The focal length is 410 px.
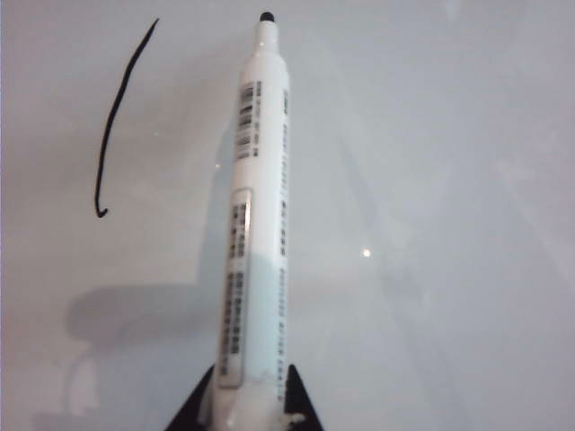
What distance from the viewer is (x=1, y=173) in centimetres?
21.5
